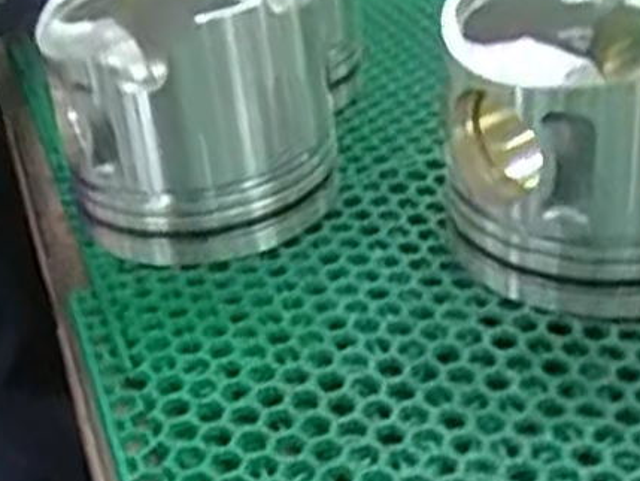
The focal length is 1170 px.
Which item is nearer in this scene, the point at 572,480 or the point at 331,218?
the point at 572,480

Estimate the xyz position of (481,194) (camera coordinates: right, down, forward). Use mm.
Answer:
(57, -16, 418)

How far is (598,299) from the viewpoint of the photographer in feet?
1.37

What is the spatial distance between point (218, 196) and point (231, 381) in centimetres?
8.7

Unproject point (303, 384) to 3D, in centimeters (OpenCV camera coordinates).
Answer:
(-0.6, 4.8, 39.4)

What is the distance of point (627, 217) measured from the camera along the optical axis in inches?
15.93

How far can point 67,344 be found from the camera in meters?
0.45

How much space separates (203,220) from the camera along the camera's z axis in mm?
456

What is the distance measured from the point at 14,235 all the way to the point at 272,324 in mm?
298

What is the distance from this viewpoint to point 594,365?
15.45 inches

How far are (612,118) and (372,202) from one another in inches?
4.77

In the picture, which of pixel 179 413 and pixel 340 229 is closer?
pixel 179 413

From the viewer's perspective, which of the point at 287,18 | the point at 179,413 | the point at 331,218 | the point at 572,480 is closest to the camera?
the point at 572,480

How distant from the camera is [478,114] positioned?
1.345 feet

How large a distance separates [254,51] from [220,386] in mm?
122

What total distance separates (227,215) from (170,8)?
10.1 centimetres

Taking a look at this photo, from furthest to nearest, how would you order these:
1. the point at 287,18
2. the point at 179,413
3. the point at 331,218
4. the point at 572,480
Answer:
the point at 331,218 > the point at 287,18 > the point at 179,413 > the point at 572,480

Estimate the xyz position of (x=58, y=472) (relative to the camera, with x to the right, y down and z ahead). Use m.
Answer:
(-0.164, 0.146, 0.734)

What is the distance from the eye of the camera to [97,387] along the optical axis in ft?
1.35

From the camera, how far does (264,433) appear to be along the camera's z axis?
37.6 cm

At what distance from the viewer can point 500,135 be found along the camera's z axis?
41.8 cm

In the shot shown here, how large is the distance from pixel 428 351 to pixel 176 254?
0.377ft
